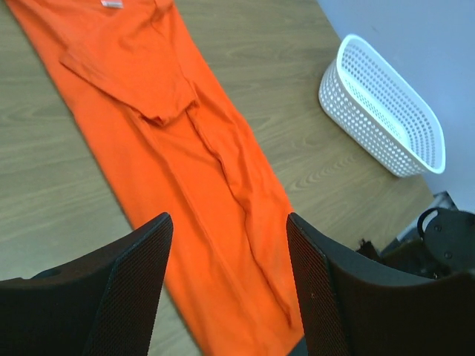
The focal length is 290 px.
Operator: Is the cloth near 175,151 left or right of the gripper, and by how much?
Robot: Left: 0.083 m.
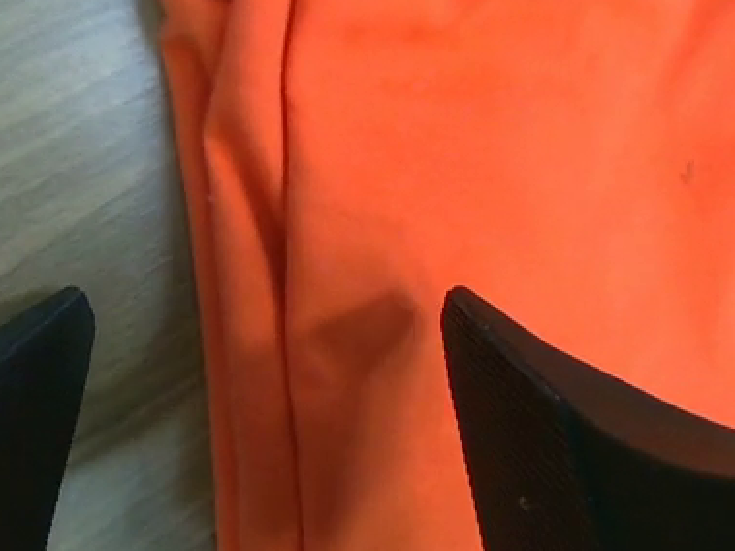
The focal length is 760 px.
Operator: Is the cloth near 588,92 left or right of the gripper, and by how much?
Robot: Right: 0.077 m.
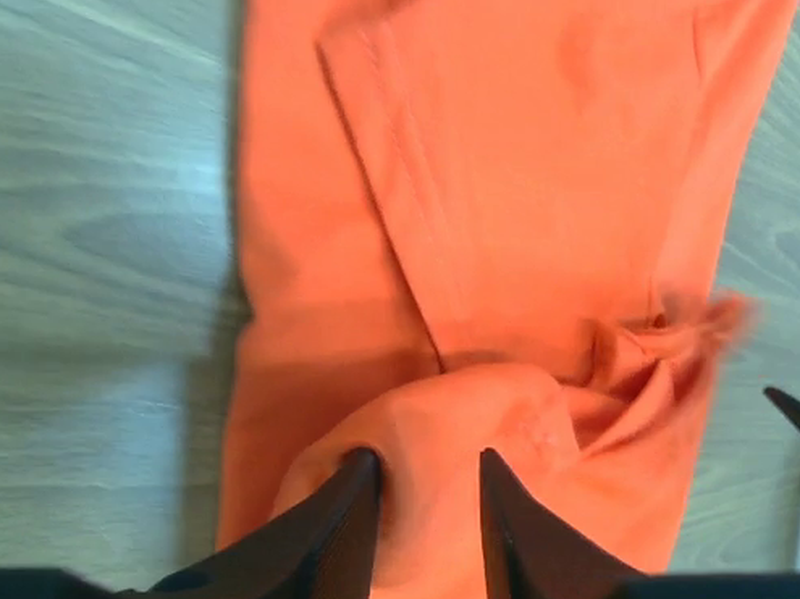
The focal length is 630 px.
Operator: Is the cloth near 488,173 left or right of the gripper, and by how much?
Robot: Right: 0.018 m.
